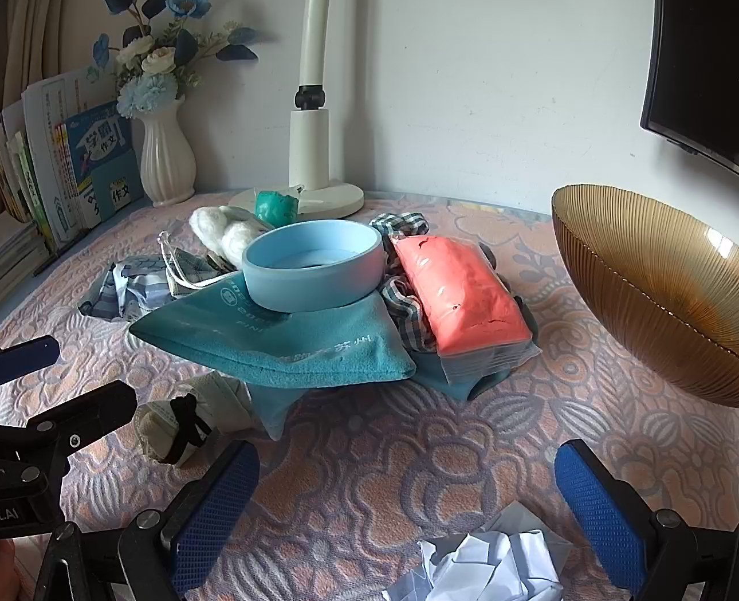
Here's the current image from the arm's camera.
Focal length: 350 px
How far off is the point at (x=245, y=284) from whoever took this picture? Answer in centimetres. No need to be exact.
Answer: That's 17 cm.
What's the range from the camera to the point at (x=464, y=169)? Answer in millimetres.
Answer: Depth: 430 mm.
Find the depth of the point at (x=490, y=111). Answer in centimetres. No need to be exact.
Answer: About 38 cm.
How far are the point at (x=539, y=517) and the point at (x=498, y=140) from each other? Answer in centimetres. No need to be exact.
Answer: The distance is about 42 cm.
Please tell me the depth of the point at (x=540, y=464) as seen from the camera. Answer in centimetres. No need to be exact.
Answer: Its depth is about 14 cm.
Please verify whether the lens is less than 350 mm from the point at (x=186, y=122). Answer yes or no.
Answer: no
